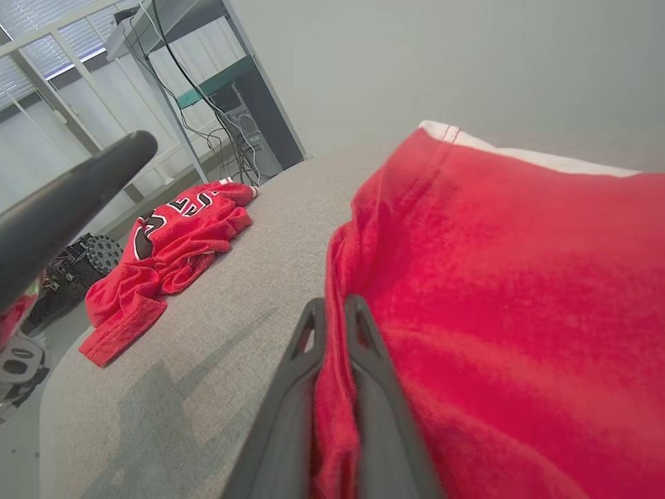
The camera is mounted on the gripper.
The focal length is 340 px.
The distance from the surface at (138,359) to the surface at (64,44) is 286.0 cm.
Measured from the camera, the surface at (623,113) is 46.3 cm away.
The segment joining the surface at (417,331) and the surface at (623,113) has a length of 55.0 cm.
